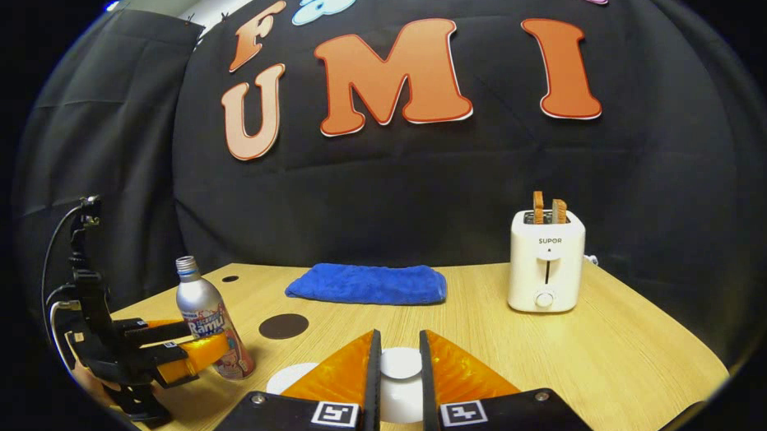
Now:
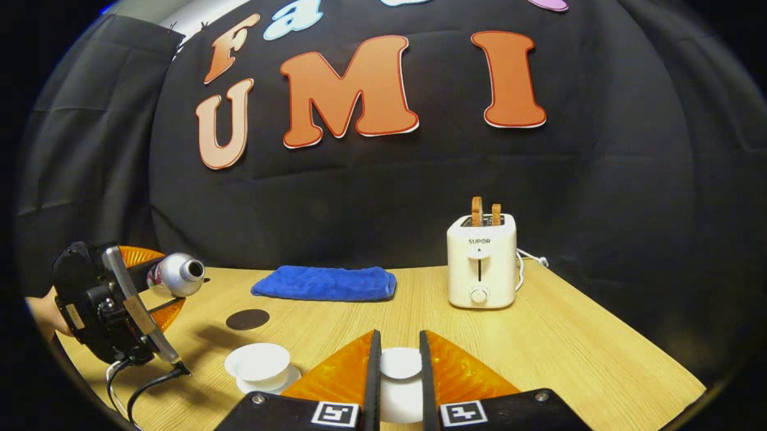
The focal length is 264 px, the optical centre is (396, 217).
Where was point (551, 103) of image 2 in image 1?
[604, 95]
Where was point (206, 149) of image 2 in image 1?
[234, 139]
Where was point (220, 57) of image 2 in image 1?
[245, 45]
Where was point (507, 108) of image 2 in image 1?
[563, 98]
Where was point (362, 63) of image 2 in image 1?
[407, 46]
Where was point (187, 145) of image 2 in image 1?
[212, 135]
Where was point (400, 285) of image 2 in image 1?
[450, 286]
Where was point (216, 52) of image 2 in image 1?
[241, 40]
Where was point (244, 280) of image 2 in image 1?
[277, 280]
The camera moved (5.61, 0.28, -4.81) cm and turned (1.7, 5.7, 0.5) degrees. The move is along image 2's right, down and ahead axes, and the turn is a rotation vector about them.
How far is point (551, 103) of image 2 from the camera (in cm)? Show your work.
Same point in image 1: (604, 95)
Lens distortion: too large to triangulate
Estimated depth: about 47.4 cm
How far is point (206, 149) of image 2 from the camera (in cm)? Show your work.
Same point in image 1: (234, 139)
Lens distortion: too large to triangulate
Estimated depth: about 72.4 cm
